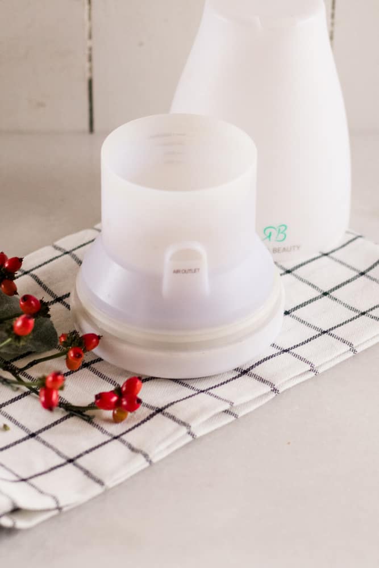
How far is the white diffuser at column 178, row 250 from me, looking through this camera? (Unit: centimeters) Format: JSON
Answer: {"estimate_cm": 73.1}
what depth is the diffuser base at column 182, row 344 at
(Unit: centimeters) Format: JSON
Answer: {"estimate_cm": 74.0}
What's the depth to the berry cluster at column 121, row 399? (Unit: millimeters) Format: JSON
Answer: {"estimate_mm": 716}
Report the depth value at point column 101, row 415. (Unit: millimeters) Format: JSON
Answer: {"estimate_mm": 729}
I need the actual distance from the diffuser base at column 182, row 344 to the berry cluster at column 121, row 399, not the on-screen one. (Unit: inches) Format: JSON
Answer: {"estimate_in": 1.9}
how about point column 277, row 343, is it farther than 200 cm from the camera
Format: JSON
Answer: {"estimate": false}
